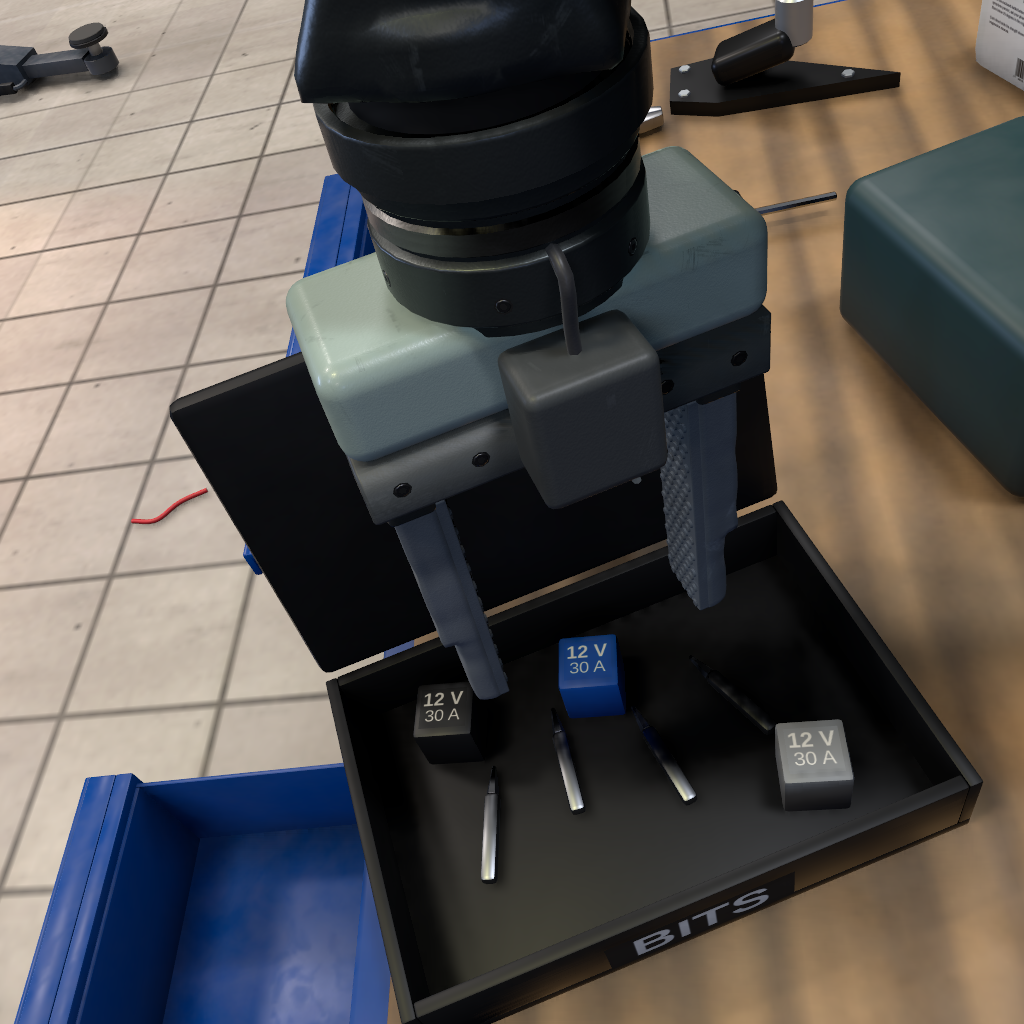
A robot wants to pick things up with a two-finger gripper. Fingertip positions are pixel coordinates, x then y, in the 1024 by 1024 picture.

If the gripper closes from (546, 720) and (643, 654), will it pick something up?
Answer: Yes

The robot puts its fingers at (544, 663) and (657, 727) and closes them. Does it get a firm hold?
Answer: No

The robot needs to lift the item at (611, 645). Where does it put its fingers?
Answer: [[547, 729], [654, 685]]

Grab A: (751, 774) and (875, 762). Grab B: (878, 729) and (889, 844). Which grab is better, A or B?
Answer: A

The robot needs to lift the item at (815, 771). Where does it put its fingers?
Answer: [[752, 778], [874, 772]]

